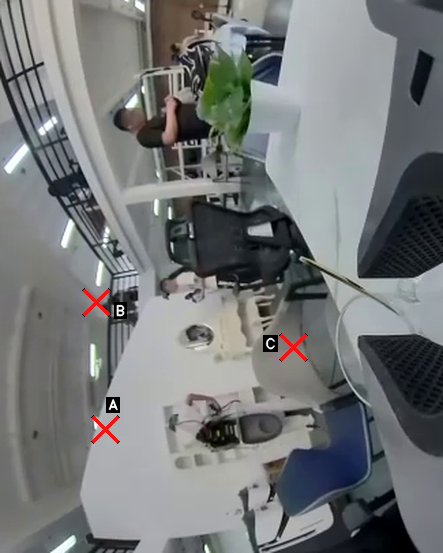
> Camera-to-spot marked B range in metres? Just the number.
6.45
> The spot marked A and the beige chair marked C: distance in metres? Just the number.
3.22
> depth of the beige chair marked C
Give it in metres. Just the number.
0.86
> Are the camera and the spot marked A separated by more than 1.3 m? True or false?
true
